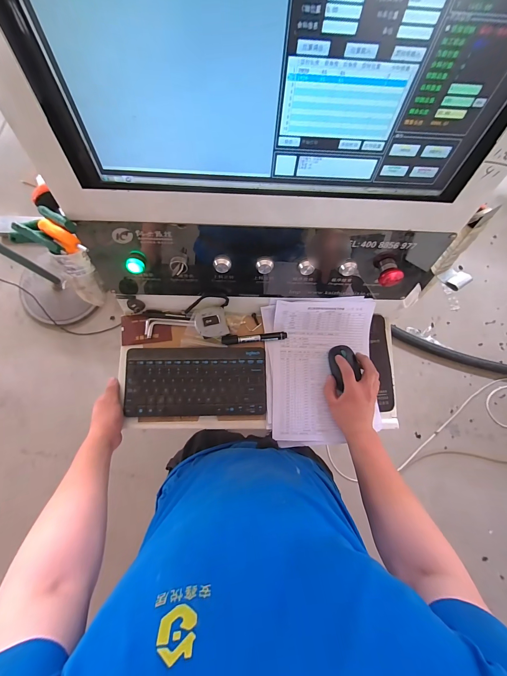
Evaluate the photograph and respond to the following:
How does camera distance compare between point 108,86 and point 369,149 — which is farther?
point 369,149

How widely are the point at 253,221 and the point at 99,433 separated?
1.453ft

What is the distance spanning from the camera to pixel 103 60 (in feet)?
0.909

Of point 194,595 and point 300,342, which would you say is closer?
point 194,595

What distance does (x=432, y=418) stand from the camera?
1497 mm

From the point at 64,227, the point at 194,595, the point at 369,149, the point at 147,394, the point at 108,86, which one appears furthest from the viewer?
the point at 147,394

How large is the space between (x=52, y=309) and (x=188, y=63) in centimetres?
150.5

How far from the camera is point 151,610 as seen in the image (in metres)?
0.209

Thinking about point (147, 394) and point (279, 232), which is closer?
point (279, 232)

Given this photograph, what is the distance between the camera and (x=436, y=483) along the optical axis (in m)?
1.479

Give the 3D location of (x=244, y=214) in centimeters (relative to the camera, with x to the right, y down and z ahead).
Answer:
(-1.3, -17.9, 39.9)

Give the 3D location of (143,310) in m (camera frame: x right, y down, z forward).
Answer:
(-0.233, -0.059, 0.580)

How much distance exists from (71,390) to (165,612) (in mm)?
1509

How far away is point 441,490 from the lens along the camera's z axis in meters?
1.476

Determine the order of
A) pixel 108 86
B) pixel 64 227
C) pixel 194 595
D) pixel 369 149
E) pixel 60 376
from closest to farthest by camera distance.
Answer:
pixel 194 595, pixel 108 86, pixel 369 149, pixel 64 227, pixel 60 376

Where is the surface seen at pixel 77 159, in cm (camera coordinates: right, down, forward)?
(-22.8, -23.1, 35.5)

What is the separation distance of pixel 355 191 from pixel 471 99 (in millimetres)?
138

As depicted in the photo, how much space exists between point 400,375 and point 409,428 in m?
0.290

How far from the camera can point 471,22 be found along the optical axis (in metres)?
0.245

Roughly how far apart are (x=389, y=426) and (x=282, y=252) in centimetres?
43.2

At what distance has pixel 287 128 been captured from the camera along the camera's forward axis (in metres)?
0.321

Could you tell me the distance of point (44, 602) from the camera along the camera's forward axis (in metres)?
0.288

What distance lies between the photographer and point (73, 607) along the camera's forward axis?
0.979 ft
